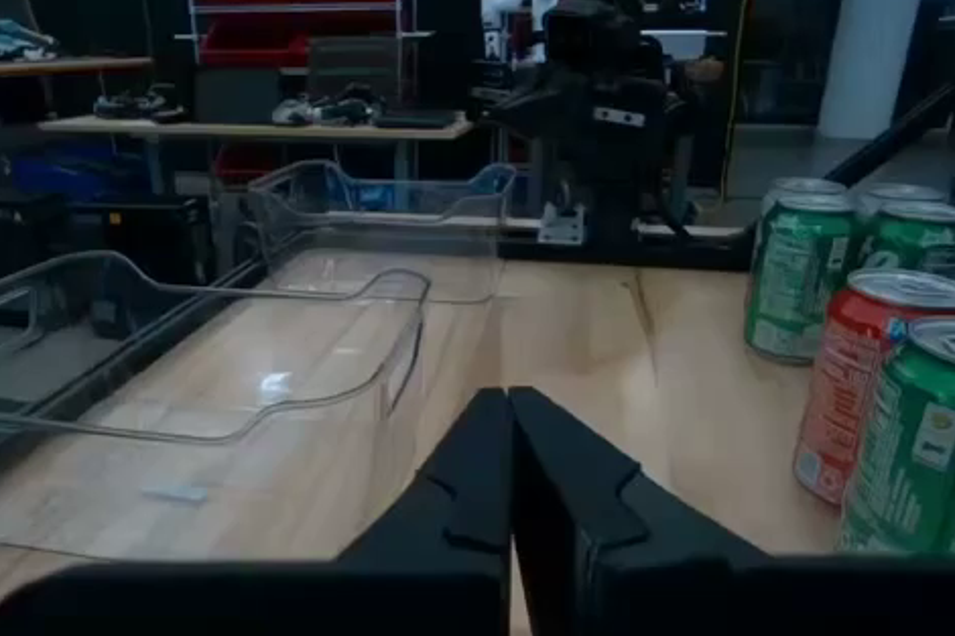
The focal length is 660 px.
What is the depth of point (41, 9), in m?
4.205
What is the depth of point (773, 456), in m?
0.400
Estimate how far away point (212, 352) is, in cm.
54.4
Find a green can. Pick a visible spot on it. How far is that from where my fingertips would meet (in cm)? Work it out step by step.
Where the fingertips would meet: at (500, 422), depth ≈ 11.0 cm
Green can: at (807, 226), depth ≈ 48.5 cm
Ahead = object depth - fingertip depth = 48.5 - 11.0 = 37.5 cm
Right of the fingertips ≈ 26.3 cm
Down from the fingertips ≈ -7.9 cm
Total distance = √(ahead² + right² + down²) = √(37.5² + 26.3² + (-7.9)²) = 46.5 cm
